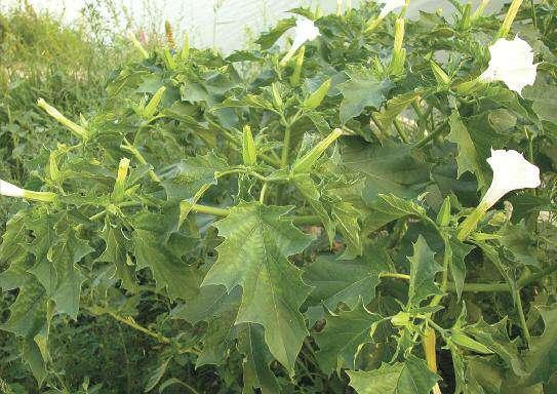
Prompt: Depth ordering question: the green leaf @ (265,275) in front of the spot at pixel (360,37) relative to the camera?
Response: Yes.

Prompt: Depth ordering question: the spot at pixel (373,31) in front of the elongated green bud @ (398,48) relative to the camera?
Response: No.

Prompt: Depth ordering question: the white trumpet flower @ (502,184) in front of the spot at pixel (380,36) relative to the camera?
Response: Yes.

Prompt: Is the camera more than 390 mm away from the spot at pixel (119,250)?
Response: Yes.

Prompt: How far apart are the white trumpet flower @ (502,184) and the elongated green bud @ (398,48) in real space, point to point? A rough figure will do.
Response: Approximately 17 cm.

